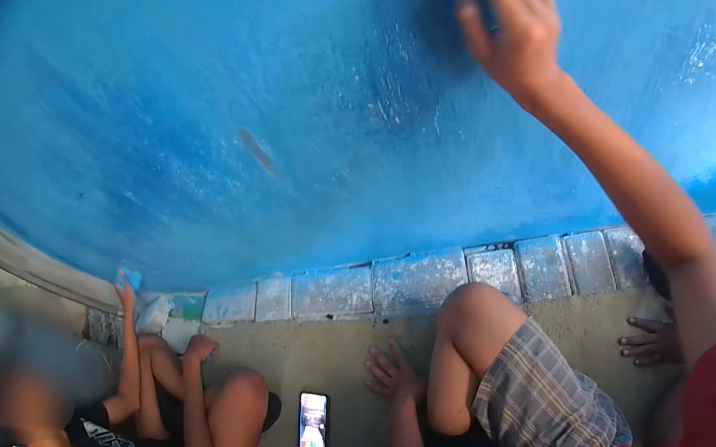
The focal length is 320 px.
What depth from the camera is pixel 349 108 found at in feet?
1.162

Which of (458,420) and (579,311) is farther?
(579,311)

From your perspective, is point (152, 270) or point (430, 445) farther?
point (152, 270)

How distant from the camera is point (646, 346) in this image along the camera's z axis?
0.408m

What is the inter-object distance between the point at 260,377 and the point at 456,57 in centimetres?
64.6

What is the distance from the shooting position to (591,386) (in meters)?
0.386

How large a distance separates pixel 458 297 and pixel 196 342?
0.635 metres

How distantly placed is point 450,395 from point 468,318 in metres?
0.130

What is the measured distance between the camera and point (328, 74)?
31.3 cm

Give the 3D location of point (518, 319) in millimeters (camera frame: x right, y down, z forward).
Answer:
(250, 148, 443)

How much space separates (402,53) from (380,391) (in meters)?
0.583

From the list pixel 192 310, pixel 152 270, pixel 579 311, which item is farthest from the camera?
pixel 192 310

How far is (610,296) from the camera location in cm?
49.5

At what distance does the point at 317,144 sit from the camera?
411 mm

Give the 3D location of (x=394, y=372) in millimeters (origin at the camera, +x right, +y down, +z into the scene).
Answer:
(65, 291, 583)

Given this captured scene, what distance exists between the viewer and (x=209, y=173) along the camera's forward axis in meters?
0.459

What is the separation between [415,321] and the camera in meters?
0.636

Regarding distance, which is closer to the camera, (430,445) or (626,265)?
(430,445)

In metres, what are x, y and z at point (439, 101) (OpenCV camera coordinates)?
(0.087, -0.142, 0.341)

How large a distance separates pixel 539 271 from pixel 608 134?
44.2 cm

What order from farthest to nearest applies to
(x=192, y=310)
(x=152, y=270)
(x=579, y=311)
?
(x=192, y=310) > (x=152, y=270) > (x=579, y=311)

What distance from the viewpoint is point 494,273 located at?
0.619 m

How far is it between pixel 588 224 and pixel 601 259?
0.272ft
